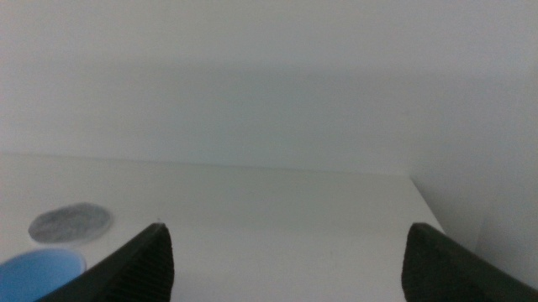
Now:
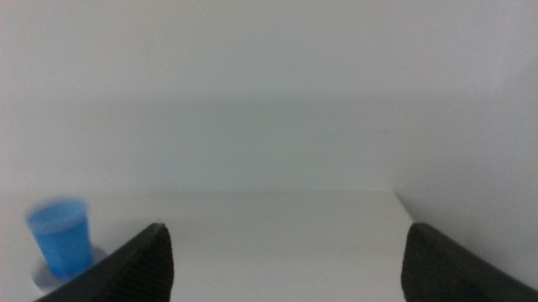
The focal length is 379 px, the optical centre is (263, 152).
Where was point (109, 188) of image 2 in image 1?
[115, 153]
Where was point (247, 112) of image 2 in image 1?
[262, 82]
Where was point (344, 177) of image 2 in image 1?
[358, 157]
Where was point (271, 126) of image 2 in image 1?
[286, 98]
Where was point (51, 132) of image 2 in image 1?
[58, 90]
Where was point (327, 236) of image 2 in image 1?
[337, 214]
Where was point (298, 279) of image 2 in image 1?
[305, 254]
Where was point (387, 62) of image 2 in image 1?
[414, 36]
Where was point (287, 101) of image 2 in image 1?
[305, 73]
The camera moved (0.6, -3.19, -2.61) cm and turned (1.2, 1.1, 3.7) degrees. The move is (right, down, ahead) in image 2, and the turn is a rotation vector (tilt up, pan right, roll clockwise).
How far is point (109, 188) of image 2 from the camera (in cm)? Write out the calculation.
In image 1: (115, 153)
Lens distortion: small
With the camera's turn undone = (115, 153) rotated by (-1.2, -1.1, -3.7) degrees = (107, 171)
Shift in y = 171 - 188 = -17 px
Pixels from centre = 171 - 152 = 19 px
Depth = (focal length * move down - pixels from centre * move ahead) / shift = (379 * (-3.19) - 19 * (-2.61)) / (-17) = (-1209.01 - (-49.59)) / (-17) = -1159.42 / (-17) = 68.2 cm
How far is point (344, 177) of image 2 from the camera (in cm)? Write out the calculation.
In image 1: (358, 157)
Lens distortion: small
With the camera's turn undone = (358, 157) rotated by (-1.2, -1.1, -3.7) degrees = (351, 159)
Shift in y = 159 - 177 = -18 px
Pixels from centre = 159 - 152 = 7 px
Depth = (focal length * move down - pixels from centre * move ahead) / shift = (379 * (-3.19) - 7 * (-2.61)) / (-18) = (-1209.01 - (-18.27)) / (-18) = -1190.74 / (-18) = 66.2 cm
